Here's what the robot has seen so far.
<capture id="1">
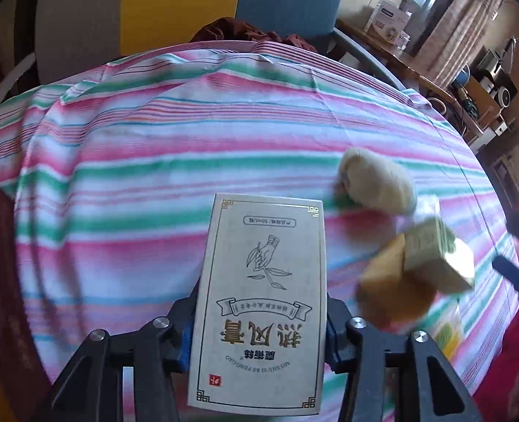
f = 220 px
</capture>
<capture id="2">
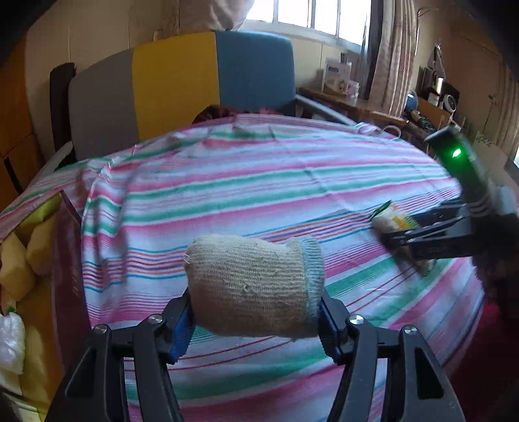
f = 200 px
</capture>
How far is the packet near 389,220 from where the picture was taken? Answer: about 205 mm
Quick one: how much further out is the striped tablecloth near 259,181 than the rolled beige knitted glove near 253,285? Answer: about 185 mm
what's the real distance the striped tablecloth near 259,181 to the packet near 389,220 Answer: about 181 mm
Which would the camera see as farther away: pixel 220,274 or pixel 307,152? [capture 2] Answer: pixel 307,152
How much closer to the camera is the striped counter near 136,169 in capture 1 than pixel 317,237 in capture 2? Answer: 53 mm
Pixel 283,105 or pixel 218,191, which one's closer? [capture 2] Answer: pixel 218,191
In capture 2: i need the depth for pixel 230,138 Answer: about 347 mm
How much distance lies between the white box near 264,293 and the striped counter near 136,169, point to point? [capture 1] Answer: about 136 mm
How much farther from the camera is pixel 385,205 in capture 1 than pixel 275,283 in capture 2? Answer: 81 mm
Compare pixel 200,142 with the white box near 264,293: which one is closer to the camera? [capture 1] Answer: the white box near 264,293
